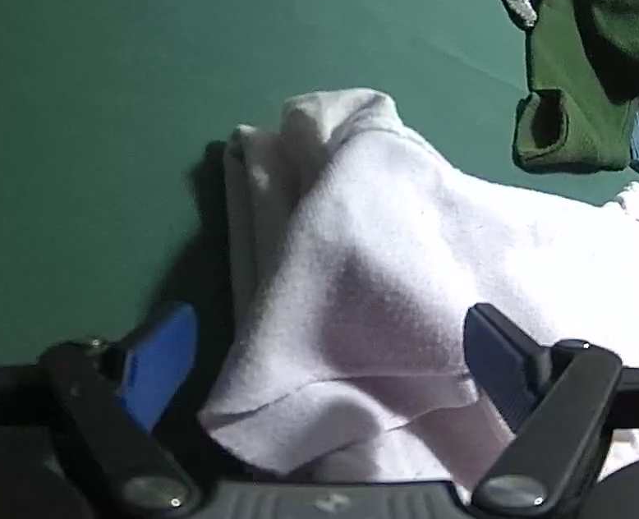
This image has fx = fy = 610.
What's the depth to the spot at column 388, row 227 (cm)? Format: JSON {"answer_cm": 18.0}
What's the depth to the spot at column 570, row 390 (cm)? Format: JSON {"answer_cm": 8.3}
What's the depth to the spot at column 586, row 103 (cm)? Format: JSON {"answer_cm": 38.4}
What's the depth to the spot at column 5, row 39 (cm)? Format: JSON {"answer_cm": 18.9}
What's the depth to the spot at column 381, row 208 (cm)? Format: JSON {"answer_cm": 18.2}
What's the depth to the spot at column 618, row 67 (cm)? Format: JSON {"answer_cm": 41.6}
